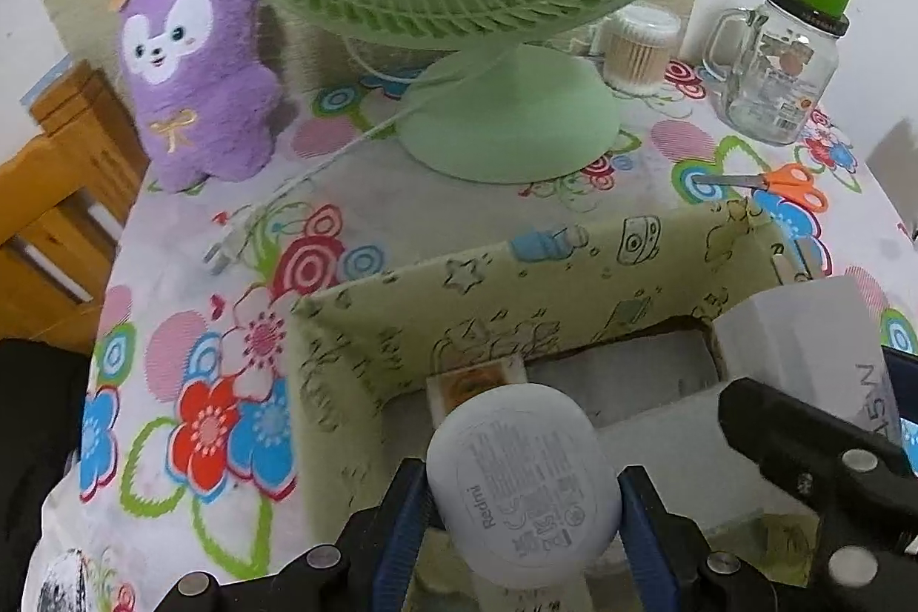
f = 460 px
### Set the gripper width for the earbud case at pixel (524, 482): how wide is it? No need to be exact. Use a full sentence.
A gripper closing on the earbud case at pixel (524, 482) needs an opening of about 0.04 metres.

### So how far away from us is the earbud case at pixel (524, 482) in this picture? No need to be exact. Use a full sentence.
The earbud case at pixel (524, 482) has a depth from the camera of 0.11 metres.

